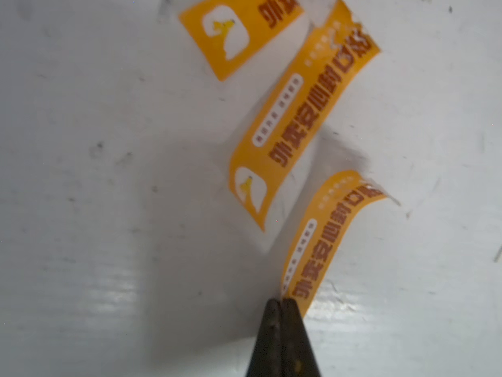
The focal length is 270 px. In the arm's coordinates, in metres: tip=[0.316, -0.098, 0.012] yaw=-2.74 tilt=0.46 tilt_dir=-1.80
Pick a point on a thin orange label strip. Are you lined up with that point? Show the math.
Thin orange label strip: pixel (237, 20)
Going straight down, the gripper lands at: (278, 309)
Error right in the image ≈ -0.013 m
Error up in the image ≈ 0.090 m
Image right, in the arm's axes = (cos(yaw), sin(yaw)) = (cos(-2.74), sin(-2.74)) = (-0.920, -0.391)
Image up, in the arm's axes = (-sin(yaw), cos(yaw)) = (0.391, -0.920)
Move = error right × image right + error up × image up = -0.013 × (-0.920, -0.391) + 0.090 × (0.391, -0.920) = (0.047, -0.078) m
Goal = tip + move = (0.316, -0.098) + (0.047, -0.078) = (0.363, -0.176) m
Distance to move = √(0.047² + (-0.078)²) = 0.091 m
Lined up (within 0.02 m)? 0.091 ≥ 0.02, so no
